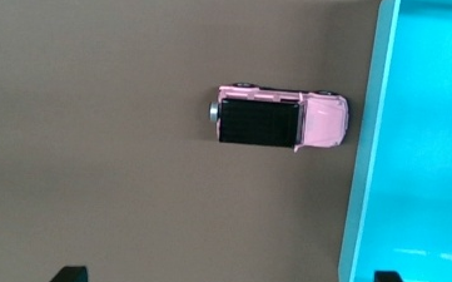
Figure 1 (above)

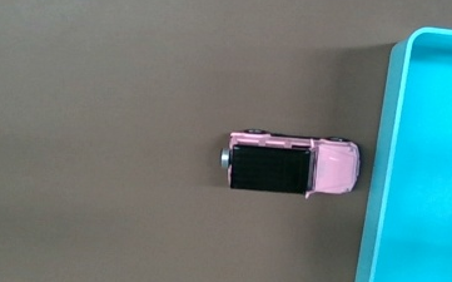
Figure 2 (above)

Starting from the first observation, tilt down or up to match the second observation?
up
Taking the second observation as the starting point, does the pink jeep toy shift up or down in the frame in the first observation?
up
